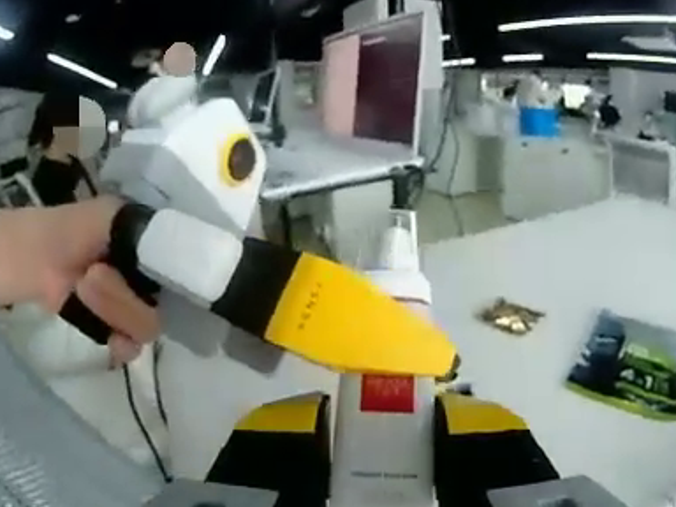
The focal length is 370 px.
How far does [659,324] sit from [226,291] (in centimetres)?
45.0

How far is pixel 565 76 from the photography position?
3948mm

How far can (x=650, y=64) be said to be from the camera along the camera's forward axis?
3.246 metres

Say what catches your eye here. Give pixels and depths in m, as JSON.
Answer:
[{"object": "white bottle", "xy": [384, 472], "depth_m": 0.089}]

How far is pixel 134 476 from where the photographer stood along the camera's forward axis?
20.9 cm

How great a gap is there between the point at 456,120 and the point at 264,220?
7.908 ft

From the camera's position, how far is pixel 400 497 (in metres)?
0.085

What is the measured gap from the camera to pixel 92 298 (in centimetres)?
14.4

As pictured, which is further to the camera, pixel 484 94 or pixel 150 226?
pixel 484 94

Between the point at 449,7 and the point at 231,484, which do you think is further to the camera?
the point at 449,7

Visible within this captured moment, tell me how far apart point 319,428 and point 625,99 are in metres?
5.810

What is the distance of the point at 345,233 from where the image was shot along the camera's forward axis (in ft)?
7.063

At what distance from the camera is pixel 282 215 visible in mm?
1825

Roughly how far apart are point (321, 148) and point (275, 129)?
77.3 centimetres

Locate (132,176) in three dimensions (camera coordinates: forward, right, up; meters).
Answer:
(0.145, -0.091, 0.032)

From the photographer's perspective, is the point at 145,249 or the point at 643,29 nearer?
the point at 145,249

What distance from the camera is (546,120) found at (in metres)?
2.500

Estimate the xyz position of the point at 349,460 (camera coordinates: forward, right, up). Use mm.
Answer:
(91, 2, -57)
